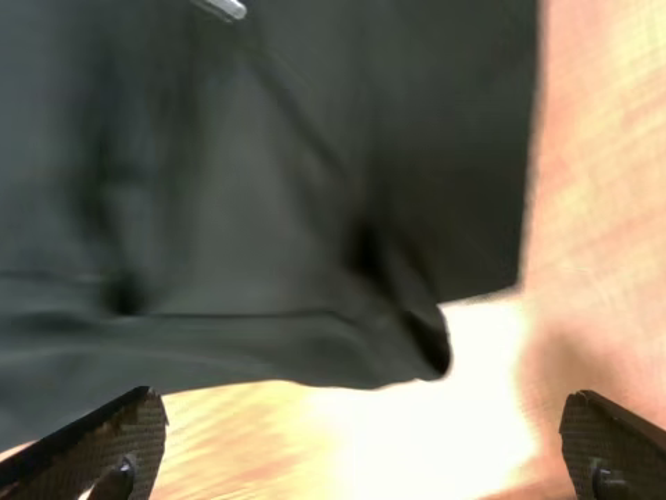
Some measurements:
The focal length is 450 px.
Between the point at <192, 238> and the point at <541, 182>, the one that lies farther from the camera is the point at <192, 238>.
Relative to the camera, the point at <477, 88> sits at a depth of 7.1 in.
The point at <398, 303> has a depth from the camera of 8.5 in.
